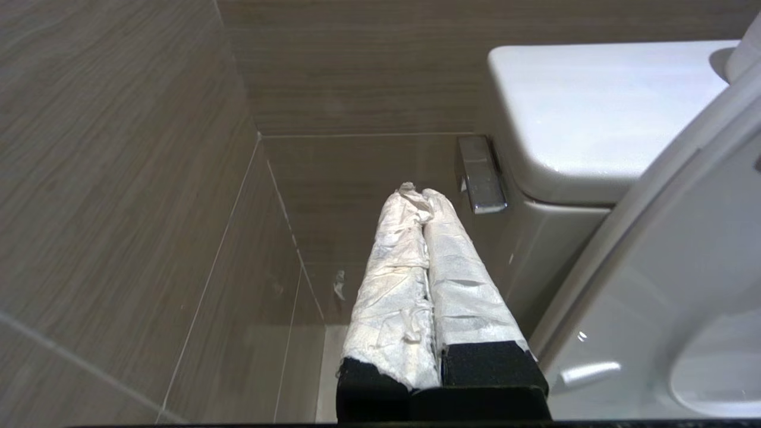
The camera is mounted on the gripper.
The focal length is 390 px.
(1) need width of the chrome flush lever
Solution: 29 millimeters
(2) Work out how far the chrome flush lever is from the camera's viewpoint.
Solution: 315 millimeters
